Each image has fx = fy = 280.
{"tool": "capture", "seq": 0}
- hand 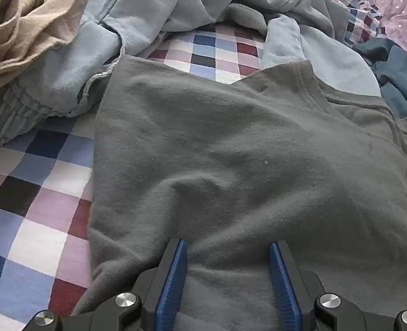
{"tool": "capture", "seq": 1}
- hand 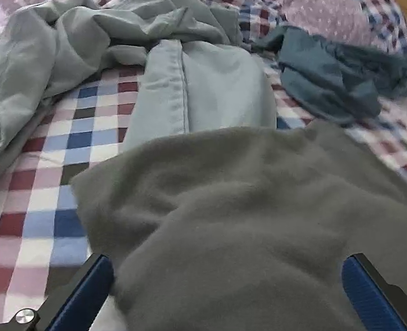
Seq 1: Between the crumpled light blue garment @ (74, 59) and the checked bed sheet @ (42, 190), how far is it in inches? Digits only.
7.5

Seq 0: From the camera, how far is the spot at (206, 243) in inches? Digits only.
4.6

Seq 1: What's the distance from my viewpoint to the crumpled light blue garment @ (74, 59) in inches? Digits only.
11.9

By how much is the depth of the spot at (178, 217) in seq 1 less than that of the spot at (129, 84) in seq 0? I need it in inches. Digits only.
1.7

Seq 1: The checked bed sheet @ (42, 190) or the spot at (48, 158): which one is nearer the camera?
checked bed sheet @ (42, 190)

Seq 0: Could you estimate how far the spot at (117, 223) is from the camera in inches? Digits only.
4.5

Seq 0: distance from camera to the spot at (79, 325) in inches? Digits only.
2.6

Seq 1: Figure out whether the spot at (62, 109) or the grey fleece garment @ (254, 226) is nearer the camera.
grey fleece garment @ (254, 226)

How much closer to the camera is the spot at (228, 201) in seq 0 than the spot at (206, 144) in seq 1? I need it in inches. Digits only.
1.1

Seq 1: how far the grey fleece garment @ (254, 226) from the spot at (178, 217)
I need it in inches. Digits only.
1.3

